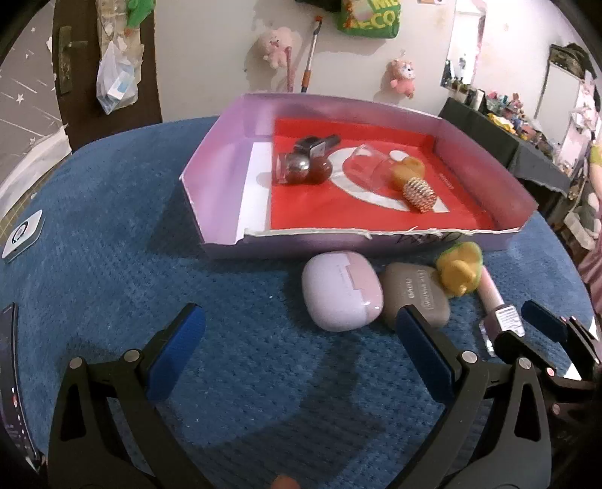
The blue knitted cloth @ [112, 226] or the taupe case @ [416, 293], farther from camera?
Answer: The blue knitted cloth.
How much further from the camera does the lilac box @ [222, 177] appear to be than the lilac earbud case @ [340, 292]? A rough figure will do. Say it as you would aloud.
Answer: Eight centimetres.
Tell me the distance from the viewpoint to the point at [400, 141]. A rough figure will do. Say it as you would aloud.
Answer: Thirty-two centimetres.
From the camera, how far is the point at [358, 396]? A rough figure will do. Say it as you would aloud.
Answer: Ten centimetres.
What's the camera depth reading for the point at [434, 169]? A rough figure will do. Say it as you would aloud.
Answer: Twenty-eight centimetres.
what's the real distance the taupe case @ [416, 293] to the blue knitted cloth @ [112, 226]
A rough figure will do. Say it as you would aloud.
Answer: Twenty-seven centimetres.
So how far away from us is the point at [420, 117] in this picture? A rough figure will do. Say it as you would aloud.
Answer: Twenty-nine centimetres.
